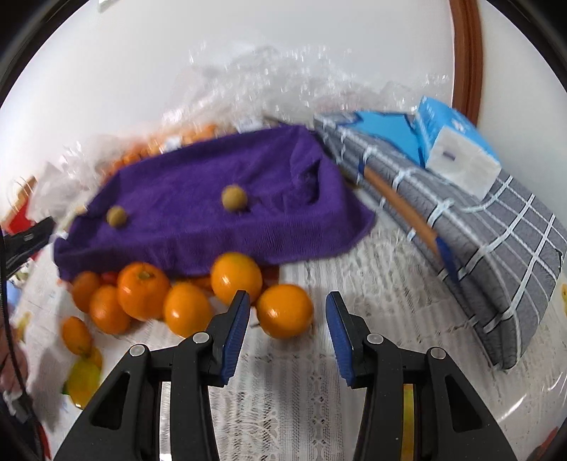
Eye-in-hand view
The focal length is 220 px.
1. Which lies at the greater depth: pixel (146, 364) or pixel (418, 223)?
pixel (418, 223)
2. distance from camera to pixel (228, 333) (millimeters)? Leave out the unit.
80
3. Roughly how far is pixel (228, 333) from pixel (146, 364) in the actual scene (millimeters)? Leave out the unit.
36
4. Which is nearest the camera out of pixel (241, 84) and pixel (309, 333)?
pixel (309, 333)
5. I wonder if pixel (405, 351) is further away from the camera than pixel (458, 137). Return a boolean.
False
